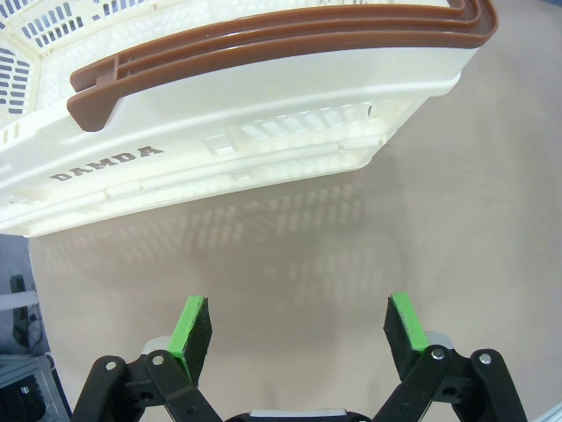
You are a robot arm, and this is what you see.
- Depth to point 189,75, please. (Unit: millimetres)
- Approximately 87 mm.
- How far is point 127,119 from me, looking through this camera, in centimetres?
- The depth is 10.4 cm.
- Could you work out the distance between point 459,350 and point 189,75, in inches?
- Just about 12.8 in.
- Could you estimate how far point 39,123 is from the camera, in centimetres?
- Point 39,123 sits about 9.0 cm away.
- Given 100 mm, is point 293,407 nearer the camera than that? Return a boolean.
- False
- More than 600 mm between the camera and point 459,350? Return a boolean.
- False
